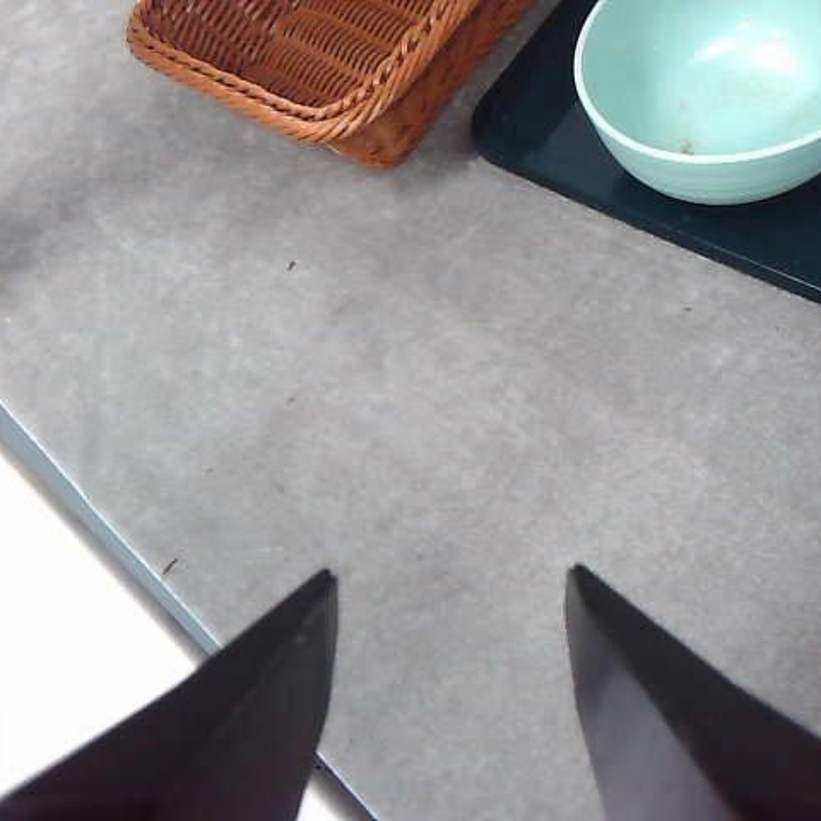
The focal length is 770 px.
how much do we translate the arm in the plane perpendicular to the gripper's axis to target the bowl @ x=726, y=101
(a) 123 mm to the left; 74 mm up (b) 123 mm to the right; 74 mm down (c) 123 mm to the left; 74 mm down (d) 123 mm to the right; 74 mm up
(d)

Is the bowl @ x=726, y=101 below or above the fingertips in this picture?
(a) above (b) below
(a)

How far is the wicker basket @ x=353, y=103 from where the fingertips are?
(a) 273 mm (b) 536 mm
(a)

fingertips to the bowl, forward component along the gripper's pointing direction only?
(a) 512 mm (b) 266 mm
(b)

